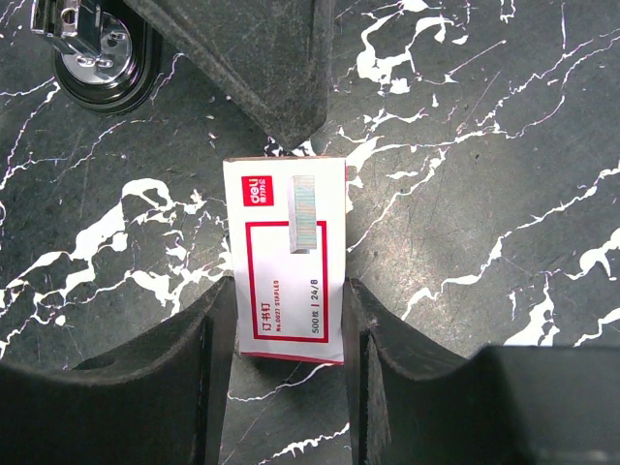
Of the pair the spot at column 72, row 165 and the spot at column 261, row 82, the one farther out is the spot at column 72, row 165.
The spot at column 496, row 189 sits 17.0 cm from the camera.
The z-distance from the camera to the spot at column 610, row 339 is 16.9 cm.
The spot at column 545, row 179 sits 16.9 cm from the camera.
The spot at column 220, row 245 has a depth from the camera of 17.6 cm.
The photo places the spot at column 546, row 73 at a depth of 16.8 cm.
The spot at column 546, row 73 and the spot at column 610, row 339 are 11.2 cm apart.
